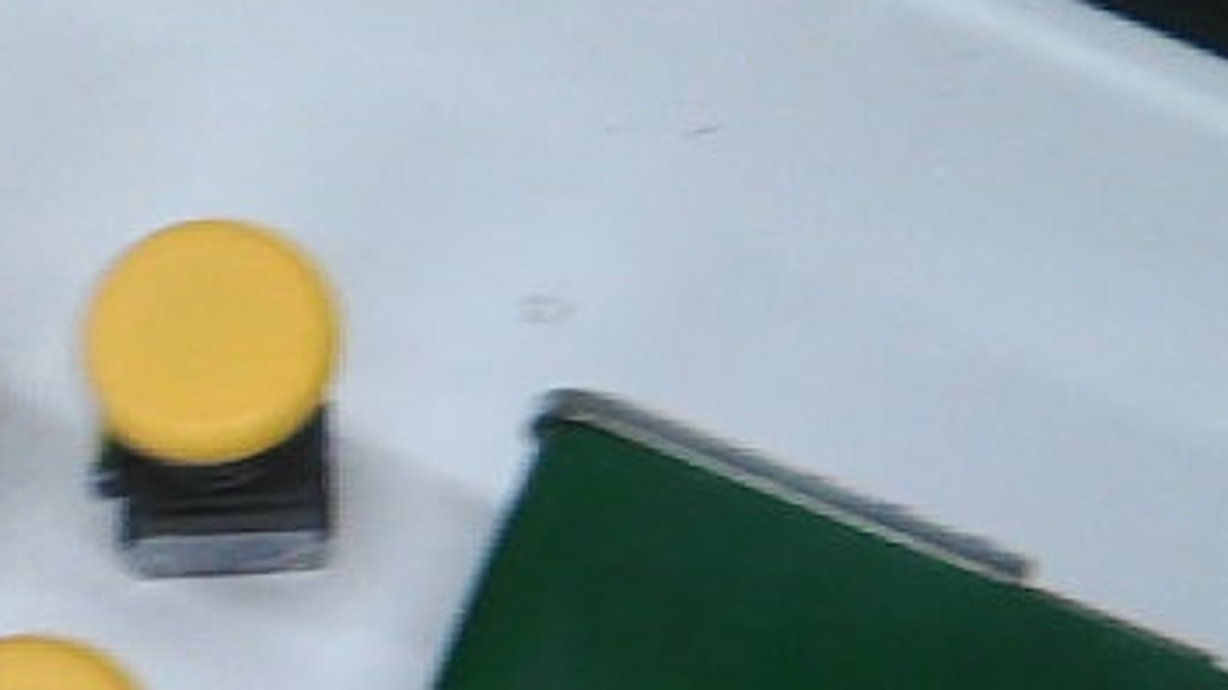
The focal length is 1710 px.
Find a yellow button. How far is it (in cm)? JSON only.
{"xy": [208, 334], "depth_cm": 25.4}
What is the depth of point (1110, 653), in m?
0.26
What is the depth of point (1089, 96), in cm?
37.8
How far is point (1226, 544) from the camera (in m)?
0.35
